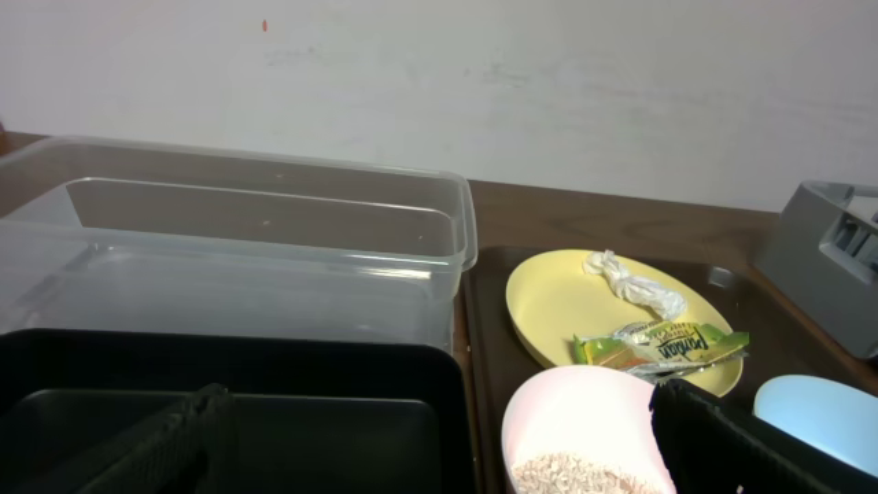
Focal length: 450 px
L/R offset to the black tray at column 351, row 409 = 5.7 centimeters left.
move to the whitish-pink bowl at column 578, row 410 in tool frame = 8.4 centimeters right; 13.7 centimeters down; 13.0 centimeters forward.
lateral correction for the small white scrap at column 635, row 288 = Right.
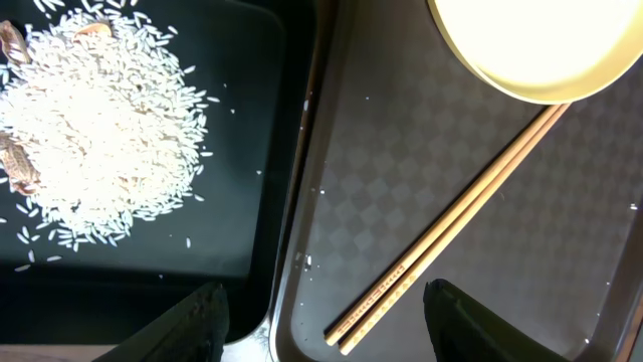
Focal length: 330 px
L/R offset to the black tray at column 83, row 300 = 12.7 centimeters left.
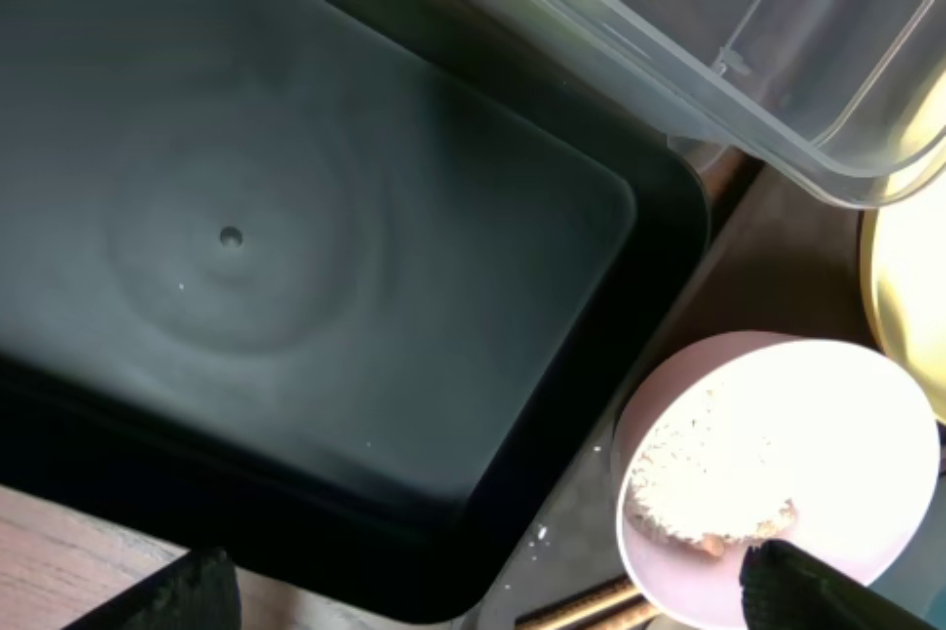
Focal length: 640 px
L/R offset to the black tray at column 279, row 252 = 7.2 centimeters left.
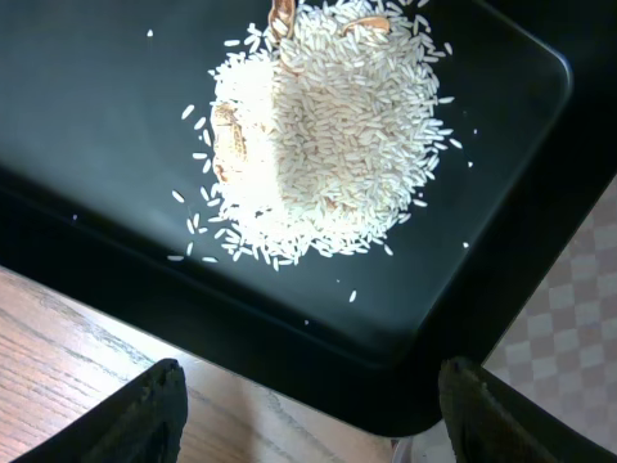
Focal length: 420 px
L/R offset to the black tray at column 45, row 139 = 11.2 centimeters left.
